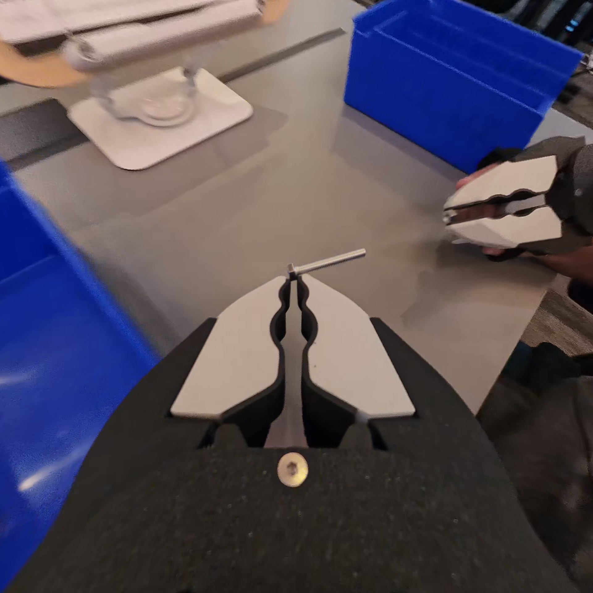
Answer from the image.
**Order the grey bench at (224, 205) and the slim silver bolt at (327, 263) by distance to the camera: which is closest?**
slim silver bolt

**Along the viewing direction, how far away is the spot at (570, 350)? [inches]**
42.4

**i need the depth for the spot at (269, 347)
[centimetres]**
8.2

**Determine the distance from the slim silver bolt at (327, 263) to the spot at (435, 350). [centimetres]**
20.5

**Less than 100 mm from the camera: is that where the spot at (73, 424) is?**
no

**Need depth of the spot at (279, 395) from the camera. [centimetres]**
7.2

